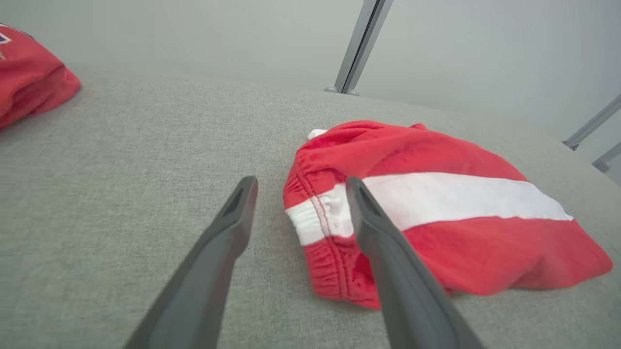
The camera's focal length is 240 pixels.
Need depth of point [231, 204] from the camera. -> 8.6 cm
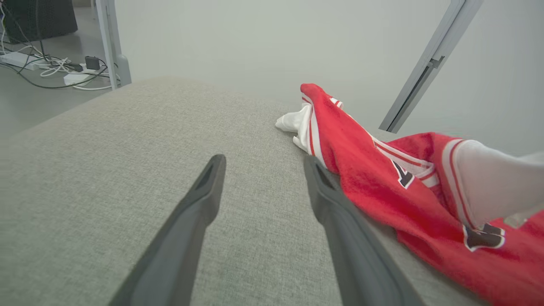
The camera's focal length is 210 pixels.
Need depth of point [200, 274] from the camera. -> 14.4 cm
